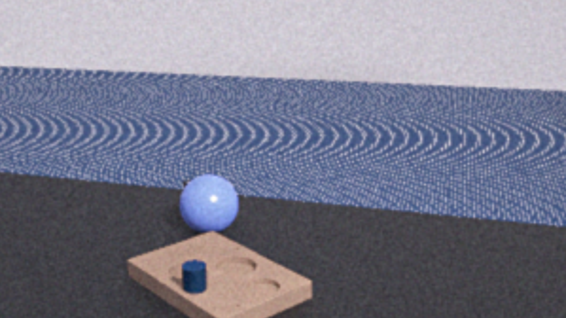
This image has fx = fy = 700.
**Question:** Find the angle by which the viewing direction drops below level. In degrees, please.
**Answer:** 18

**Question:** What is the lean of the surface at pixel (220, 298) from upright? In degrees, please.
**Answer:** 90

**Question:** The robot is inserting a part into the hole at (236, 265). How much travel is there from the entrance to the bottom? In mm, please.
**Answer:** 7

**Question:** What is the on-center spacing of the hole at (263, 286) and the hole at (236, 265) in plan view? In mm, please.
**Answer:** 49

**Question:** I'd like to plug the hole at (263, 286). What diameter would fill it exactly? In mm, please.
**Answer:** 31

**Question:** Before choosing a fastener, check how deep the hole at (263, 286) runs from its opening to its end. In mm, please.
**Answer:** 5

